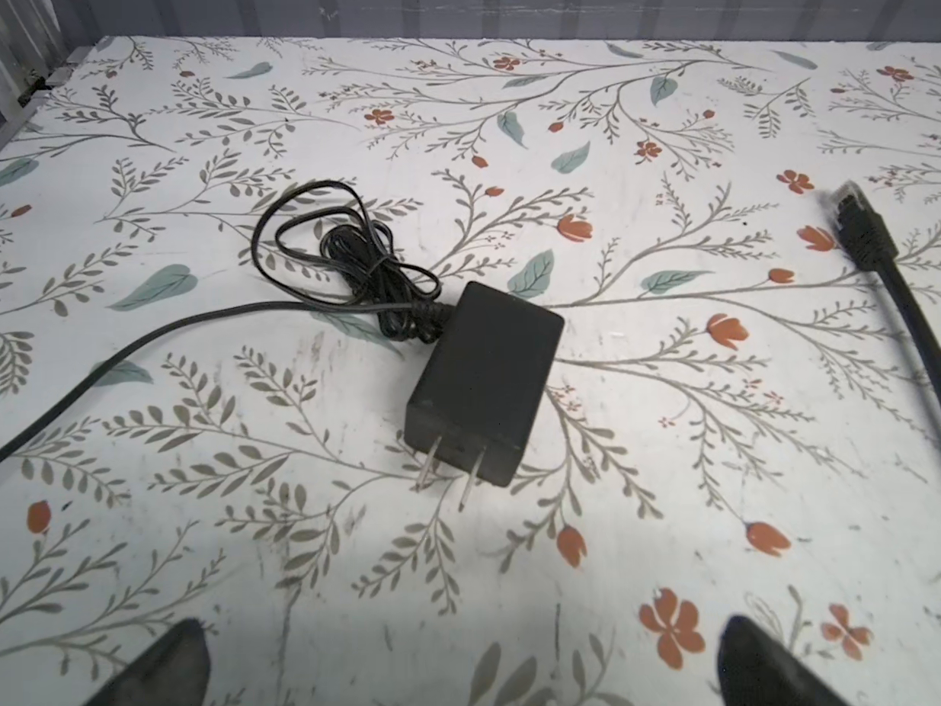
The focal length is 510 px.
Quick one: lateral offset from the jaws to the plug located at column 855, row 213?
a. 0.17 m right
b. 0.17 m left
a
Along the direction of approach, how far does the plug located at column 855, row 213 lie ahead of the tips?
a. 0.22 m
b. 0.32 m
c. 0.46 m
d. 0.16 m
d
